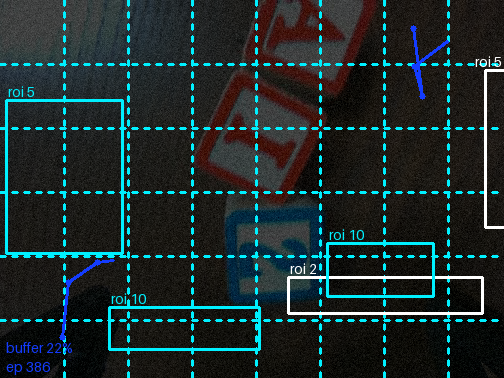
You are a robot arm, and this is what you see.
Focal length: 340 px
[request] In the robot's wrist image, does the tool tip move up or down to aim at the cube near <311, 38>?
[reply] up
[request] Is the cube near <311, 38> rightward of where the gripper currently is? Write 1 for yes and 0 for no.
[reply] 1
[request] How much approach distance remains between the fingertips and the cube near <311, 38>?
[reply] ~0.030 m
